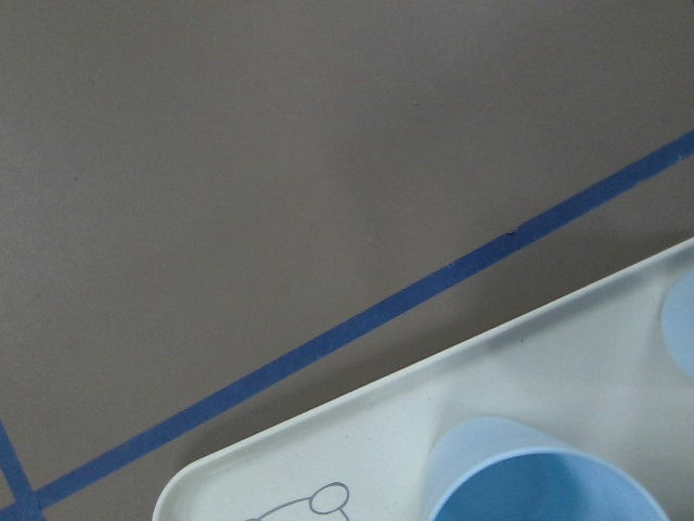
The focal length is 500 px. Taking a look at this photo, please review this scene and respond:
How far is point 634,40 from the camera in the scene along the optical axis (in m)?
0.24

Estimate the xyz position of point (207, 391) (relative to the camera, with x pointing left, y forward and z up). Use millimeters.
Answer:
(67, 241, -61)

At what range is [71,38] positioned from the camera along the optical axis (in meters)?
0.26

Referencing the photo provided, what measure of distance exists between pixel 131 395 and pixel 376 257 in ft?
0.45

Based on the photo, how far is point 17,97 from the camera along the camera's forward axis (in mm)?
259

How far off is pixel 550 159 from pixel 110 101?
8.64 inches

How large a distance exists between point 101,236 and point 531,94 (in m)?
0.22

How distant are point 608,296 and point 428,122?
0.12 metres

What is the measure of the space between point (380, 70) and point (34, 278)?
201 mm

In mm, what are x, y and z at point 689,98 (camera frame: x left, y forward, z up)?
(-161, 236, 78)

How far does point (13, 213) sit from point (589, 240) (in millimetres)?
283

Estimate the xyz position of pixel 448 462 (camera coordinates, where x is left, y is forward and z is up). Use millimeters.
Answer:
(-45, 224, -88)

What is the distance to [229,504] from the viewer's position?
23.3 cm

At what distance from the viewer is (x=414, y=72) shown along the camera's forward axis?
24.6 cm

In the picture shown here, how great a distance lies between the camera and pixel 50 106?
0.26m

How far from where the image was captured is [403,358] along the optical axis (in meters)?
0.24

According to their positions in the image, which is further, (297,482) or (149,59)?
(149,59)

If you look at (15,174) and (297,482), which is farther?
(15,174)

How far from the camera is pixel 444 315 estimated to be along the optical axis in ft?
0.77

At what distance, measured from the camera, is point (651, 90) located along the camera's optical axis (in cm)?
23.7
